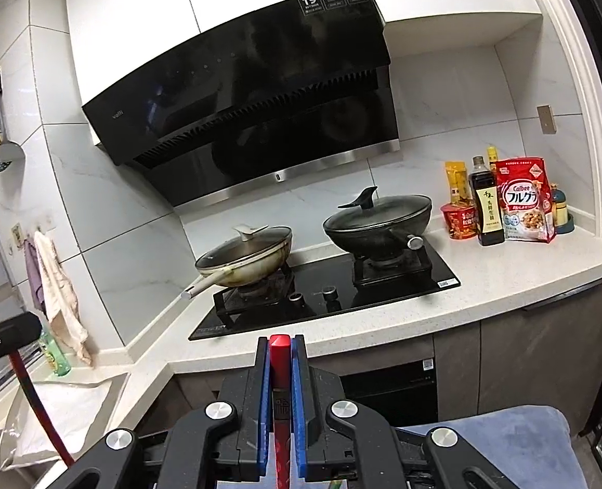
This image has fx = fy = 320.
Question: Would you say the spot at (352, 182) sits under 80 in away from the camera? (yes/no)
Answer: yes

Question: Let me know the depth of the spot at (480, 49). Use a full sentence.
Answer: Seen from the camera, the spot at (480, 49) lies at a depth of 37.4 in.

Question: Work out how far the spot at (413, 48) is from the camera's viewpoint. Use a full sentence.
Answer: The spot at (413, 48) is at a depth of 36.2 in.

